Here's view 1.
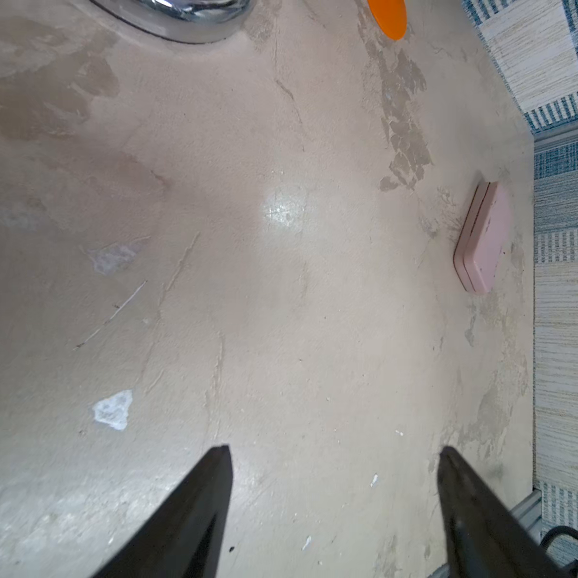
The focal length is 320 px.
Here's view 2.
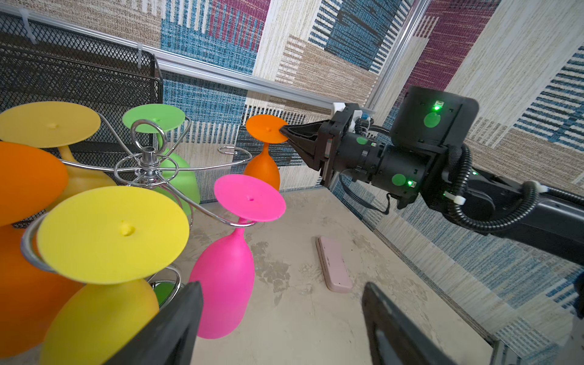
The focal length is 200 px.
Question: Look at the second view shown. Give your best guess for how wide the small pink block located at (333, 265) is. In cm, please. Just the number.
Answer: 7.1

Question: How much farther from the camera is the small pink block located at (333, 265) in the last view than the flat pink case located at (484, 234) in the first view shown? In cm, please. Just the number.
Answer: 15.9

